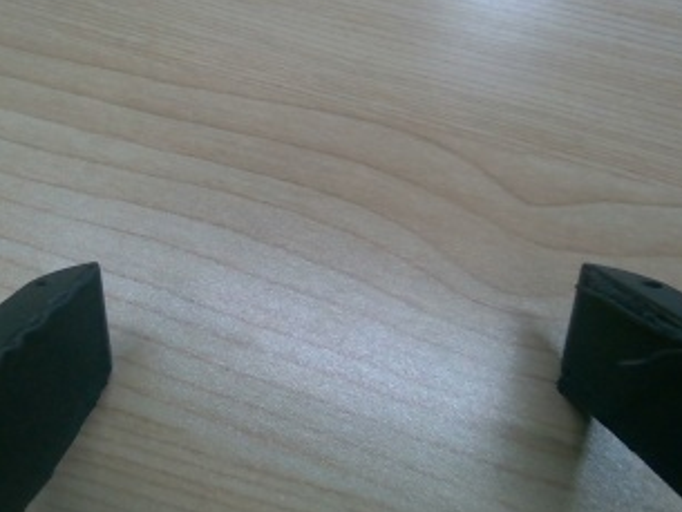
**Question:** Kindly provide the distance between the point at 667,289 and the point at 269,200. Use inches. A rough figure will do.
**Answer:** 3 in

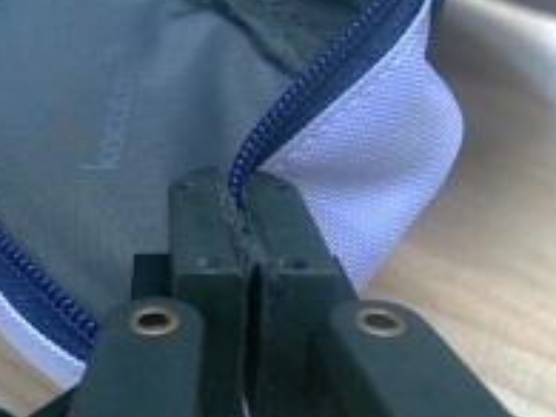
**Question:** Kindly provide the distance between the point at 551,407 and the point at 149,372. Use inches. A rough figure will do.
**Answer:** 4 in

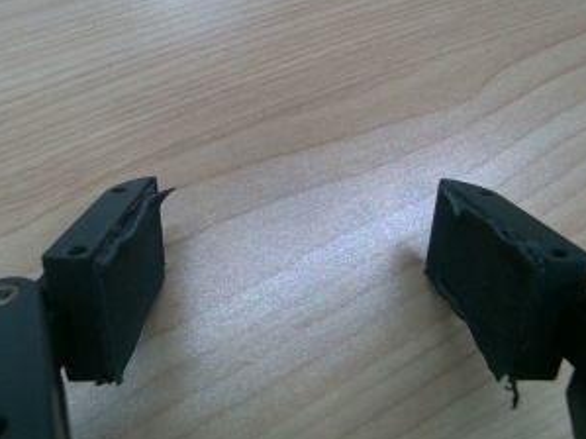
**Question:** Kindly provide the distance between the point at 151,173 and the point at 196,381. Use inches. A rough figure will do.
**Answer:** 2 in

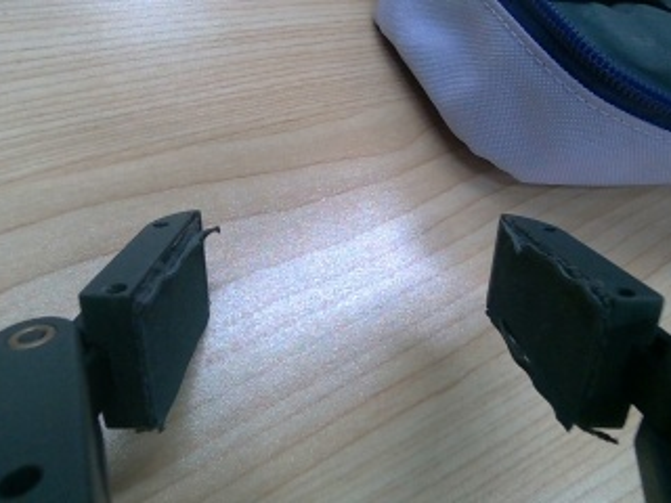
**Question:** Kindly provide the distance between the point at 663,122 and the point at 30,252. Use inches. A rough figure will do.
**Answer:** 6 in

